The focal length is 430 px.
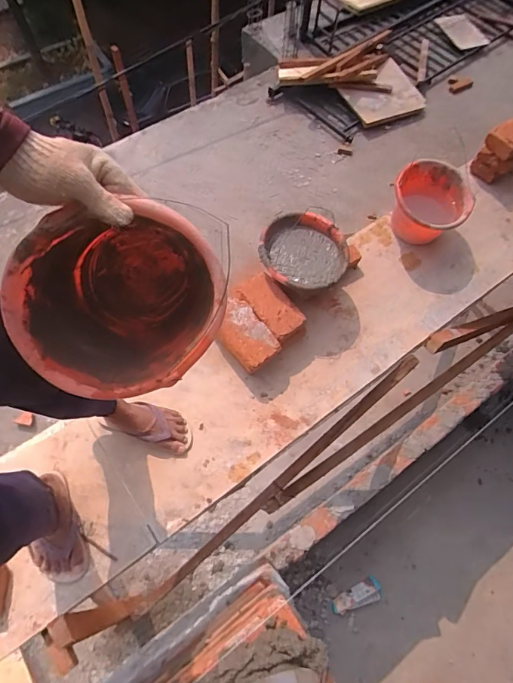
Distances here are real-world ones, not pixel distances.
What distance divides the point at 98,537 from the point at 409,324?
3.294ft

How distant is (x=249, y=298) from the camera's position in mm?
1169

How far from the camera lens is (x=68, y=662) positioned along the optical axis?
925 millimetres

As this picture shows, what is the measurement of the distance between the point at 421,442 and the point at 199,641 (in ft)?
5.386

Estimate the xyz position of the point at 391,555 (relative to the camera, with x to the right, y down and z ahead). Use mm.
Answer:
(649, 1030, 2051)

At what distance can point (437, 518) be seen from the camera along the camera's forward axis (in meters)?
2.119

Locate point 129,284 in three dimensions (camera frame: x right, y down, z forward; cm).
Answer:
(-19.4, -8.7, 64.9)

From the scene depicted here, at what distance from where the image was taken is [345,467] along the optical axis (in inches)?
86.03

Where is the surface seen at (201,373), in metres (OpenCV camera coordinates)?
(-0.150, 0.088, 1.168)

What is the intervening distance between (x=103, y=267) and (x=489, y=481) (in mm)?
2262

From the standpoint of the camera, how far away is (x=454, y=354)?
246.4 centimetres

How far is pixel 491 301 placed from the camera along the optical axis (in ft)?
8.498

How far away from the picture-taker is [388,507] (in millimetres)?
2048

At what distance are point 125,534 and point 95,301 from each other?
0.629 meters

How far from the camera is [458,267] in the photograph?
1339mm

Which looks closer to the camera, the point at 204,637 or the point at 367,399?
the point at 204,637

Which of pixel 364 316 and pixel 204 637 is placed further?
pixel 364 316

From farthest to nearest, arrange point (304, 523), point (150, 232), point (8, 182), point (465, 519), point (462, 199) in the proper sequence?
point (465, 519) → point (304, 523) → point (462, 199) → point (150, 232) → point (8, 182)

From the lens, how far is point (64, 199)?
42.3cm

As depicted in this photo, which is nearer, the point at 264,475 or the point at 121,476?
the point at 121,476

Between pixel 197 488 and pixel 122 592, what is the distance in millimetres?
1316

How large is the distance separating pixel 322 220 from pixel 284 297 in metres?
0.238

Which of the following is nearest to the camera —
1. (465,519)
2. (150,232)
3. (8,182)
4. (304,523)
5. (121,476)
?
(8,182)
